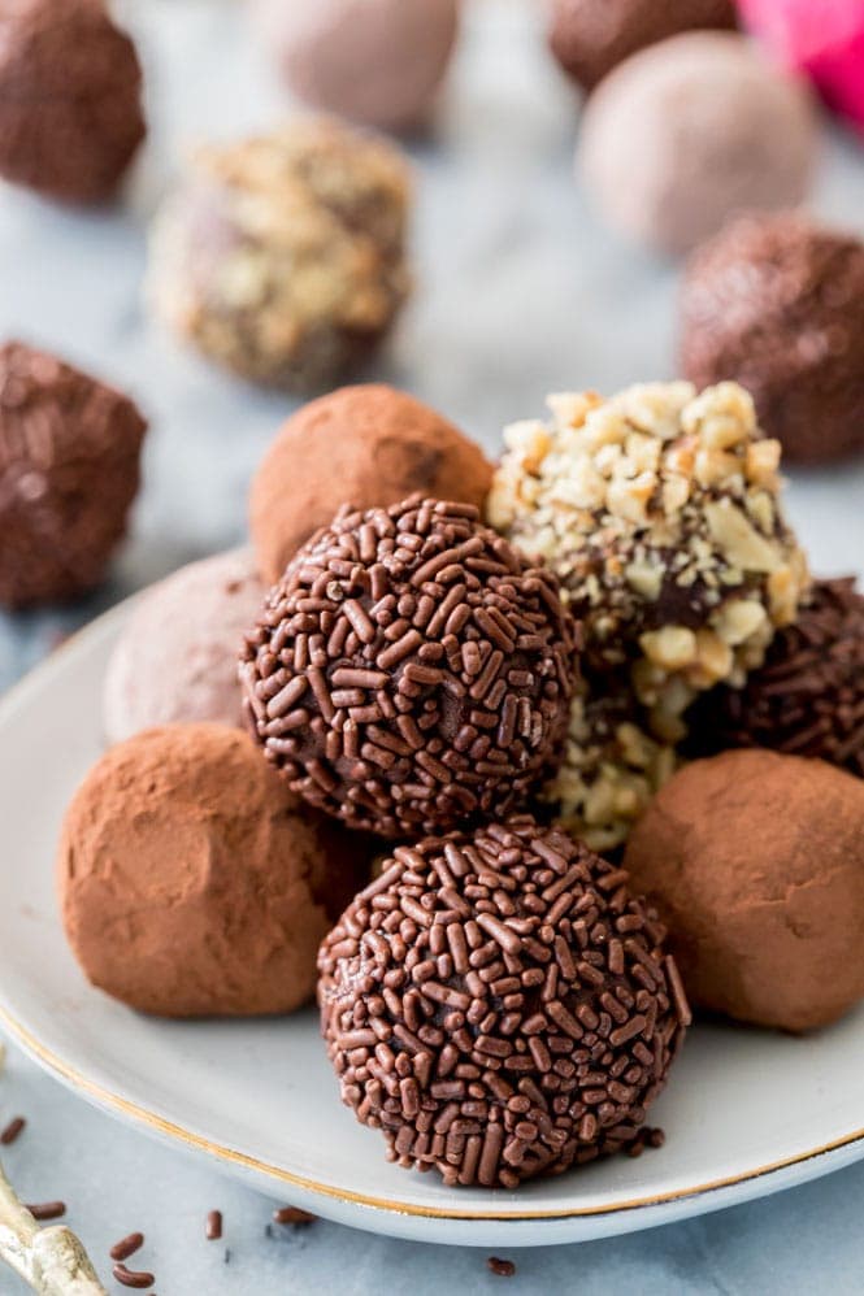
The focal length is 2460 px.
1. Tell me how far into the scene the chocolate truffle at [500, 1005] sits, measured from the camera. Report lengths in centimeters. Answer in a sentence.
The depth is 20.1 centimetres.
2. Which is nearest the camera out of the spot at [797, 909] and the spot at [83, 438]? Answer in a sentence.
It looks like the spot at [797, 909] is nearer.
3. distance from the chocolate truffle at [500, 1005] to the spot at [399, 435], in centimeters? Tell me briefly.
5.9 centimetres or so.
